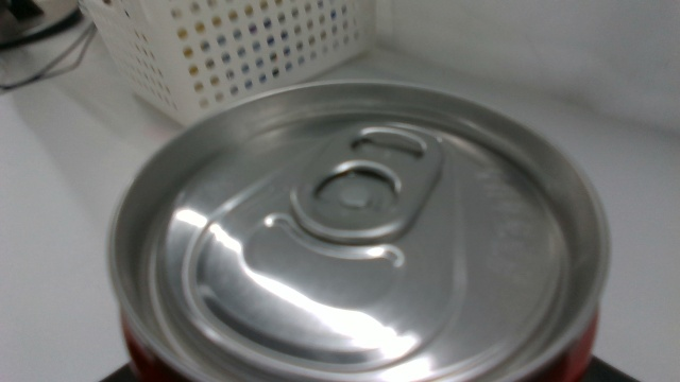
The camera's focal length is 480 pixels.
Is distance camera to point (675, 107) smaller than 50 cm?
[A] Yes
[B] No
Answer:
A
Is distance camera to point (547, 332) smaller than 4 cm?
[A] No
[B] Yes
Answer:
A
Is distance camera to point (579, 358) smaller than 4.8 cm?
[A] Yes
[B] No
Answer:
B
